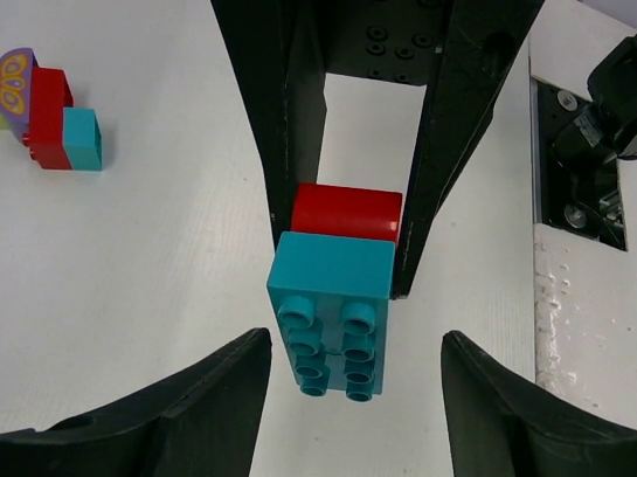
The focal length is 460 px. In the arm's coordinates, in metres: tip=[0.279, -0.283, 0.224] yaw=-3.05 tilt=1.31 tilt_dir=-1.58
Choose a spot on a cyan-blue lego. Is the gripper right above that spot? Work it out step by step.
Cyan-blue lego: at (329, 281)
Going straight down, the gripper lands at: (352, 339)
Gap right in the picture ≈ -0.018 m
Gap up in the picture ≈ 0.003 m
Picture right, in the arm's axes = (cos(yaw), sin(yaw)) = (cos(-3.05), sin(-3.05)) = (-0.996, -0.091)
Picture up, in the arm's axes = (-sin(yaw), cos(yaw)) = (0.091, -0.996)
Move = gap right · picture right + gap up · picture up = -0.018 · (-0.996, -0.091) + 0.003 · (0.091, -0.996) = (0.018, -0.001) m
New position = tip + move = (0.279, -0.283) + (0.018, -0.001) = (0.297, -0.284) m
Distance to move = √(0.018² + (-0.001)²) = 0.018 m
Lined up (within 0.02 m)? 0.018 < 0.02, so yes
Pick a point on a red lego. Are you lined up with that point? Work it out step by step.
Red lego: at (325, 209)
Going straight down, the gripper lands at: (352, 339)
Gap right in the picture ≈ -0.019 m
Gap up in the picture ≈ 0.028 m
Picture right, in the arm's axes = (cos(yaw), sin(yaw)) = (cos(-3.05), sin(-3.05)) = (-0.996, -0.091)
Picture up, in the arm's axes = (-sin(yaw), cos(yaw)) = (0.091, -0.996)
Move = gap right · picture right + gap up · picture up = -0.019 · (-0.996, -0.091) + 0.028 · (0.091, -0.996) = (0.021, -0.026) m
New position = tip + move = (0.279, -0.283) + (0.021, -0.026) = (0.300, -0.309) m
Distance to move = √(0.021² + (-0.026)²) = 0.033 m
Lined up (within 0.02 m)? 0.033 ≥ 0.02, so no
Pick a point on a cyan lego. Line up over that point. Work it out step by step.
Cyan lego: at (82, 135)
Going straight down, the gripper lands at: (352, 339)
Gap right in the picture ≈ -0.149 m
Gap up in the picture ≈ 0.175 m
Picture right, in the arm's axes = (cos(yaw), sin(yaw)) = (cos(-3.05), sin(-3.05)) = (-0.996, -0.091)
Picture up, in the arm's axes = (-sin(yaw), cos(yaw)) = (0.091, -0.996)
Move = gap right · picture right + gap up · picture up = -0.149 · (-0.996, -0.091) + 0.175 · (0.091, -0.996) = (0.164, -0.161) m
New position = tip + move = (0.279, -0.283) + (0.164, -0.161) = (0.443, -0.444) m
Distance to move = √(0.164² + (-0.161)²) = 0.230 m
Lined up already (within 0.02 m)? 0.230 ≥ 0.02, so no
